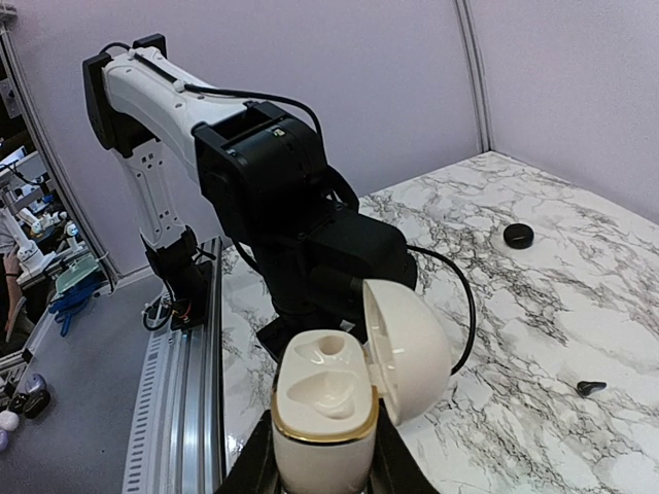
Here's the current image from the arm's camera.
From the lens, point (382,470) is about 65 mm away.
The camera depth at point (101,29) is 548 mm.
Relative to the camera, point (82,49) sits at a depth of 556 mm.
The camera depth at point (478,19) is 669 mm.
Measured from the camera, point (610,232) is 430 mm away.
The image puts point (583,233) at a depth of 452 mm.
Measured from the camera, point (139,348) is 536 mm away.
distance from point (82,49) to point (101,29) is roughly 59 mm
